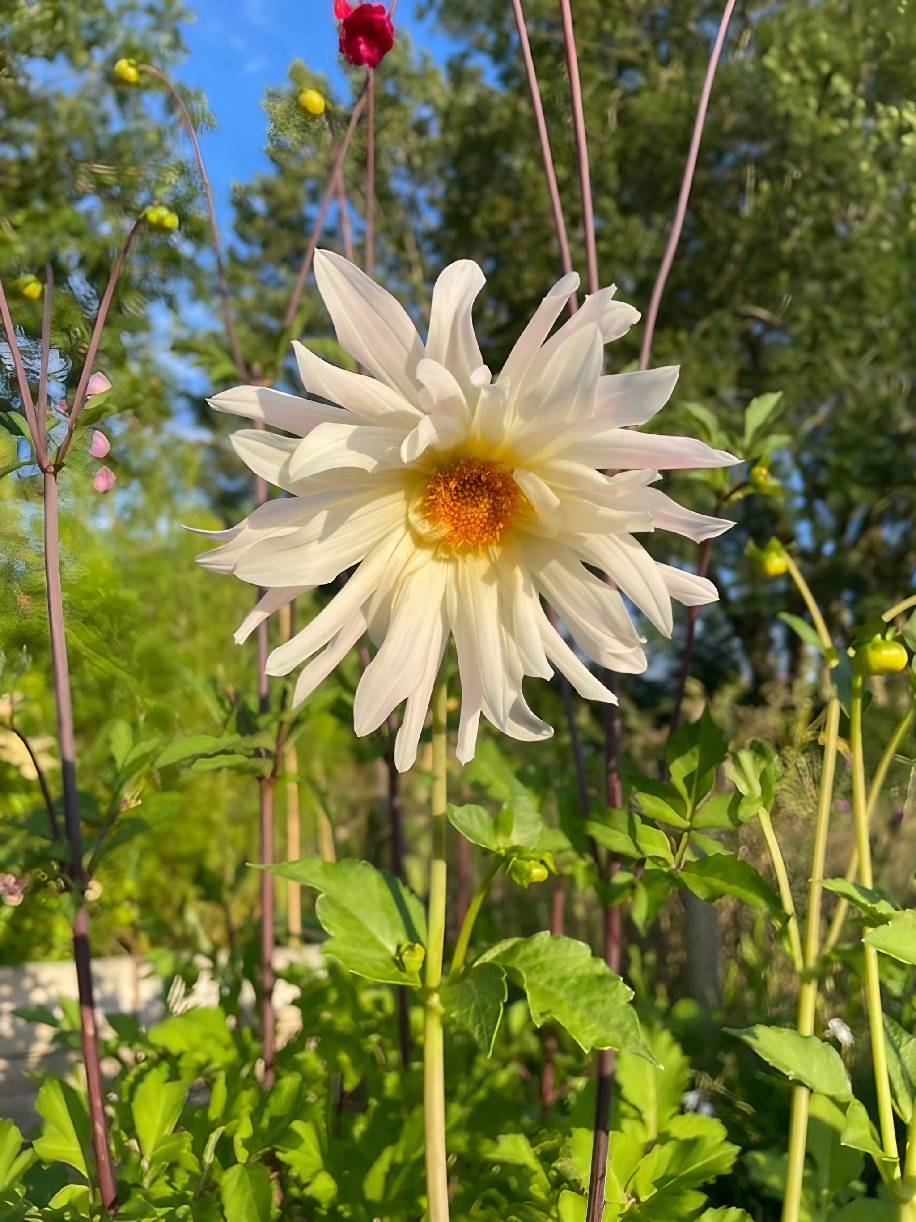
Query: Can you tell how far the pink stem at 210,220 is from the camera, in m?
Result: around 0.442 m
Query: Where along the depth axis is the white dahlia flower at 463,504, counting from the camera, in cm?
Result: around 31.8 cm
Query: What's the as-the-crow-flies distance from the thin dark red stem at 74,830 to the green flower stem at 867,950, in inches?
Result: around 8.9 in
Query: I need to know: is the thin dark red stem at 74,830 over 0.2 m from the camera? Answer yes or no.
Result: yes
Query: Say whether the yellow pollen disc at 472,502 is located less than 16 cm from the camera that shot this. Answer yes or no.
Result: no
